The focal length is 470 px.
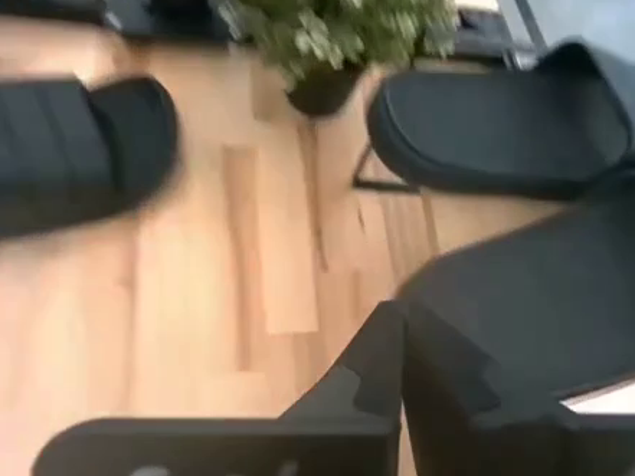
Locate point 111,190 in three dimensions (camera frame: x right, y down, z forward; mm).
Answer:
(-148, -35, 356)

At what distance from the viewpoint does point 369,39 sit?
323 millimetres

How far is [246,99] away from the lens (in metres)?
0.46

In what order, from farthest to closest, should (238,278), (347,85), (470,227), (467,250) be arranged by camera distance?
(347,85) > (238,278) > (470,227) > (467,250)

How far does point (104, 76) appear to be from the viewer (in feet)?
1.45

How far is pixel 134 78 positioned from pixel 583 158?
33.6 cm

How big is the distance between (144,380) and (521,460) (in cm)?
33.0

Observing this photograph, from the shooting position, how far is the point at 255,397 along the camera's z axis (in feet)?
1.12

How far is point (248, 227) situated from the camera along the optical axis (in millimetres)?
400

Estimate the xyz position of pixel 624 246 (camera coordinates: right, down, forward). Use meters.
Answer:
(0.161, 0.005, 0.231)

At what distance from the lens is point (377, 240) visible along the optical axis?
1.364 feet

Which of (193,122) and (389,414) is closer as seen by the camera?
(389,414)

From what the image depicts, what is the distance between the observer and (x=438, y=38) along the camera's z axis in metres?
0.32

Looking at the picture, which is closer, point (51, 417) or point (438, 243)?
point (438, 243)

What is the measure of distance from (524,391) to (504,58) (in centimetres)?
56.5

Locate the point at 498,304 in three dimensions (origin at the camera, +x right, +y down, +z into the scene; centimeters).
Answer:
(8.6, 3.1, 21.4)

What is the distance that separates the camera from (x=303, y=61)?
332mm

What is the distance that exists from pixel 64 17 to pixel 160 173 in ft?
0.69

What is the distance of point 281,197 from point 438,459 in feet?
1.17

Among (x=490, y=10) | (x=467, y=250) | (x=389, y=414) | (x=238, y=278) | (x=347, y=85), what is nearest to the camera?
(x=389, y=414)

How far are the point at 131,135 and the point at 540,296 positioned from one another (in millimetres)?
306

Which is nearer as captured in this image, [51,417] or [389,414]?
[389,414]

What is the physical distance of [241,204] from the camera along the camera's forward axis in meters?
0.41
